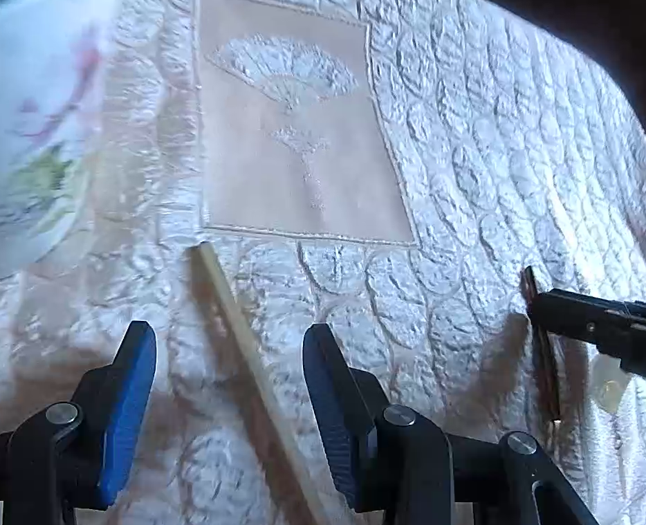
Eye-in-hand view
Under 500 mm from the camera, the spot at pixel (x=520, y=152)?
Yes
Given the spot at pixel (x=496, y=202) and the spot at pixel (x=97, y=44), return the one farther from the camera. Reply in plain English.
The spot at pixel (x=496, y=202) lies farther out.
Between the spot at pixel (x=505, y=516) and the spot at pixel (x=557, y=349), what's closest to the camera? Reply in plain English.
It's the spot at pixel (x=505, y=516).
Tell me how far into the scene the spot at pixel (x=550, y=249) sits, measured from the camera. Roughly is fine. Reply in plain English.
246 mm.
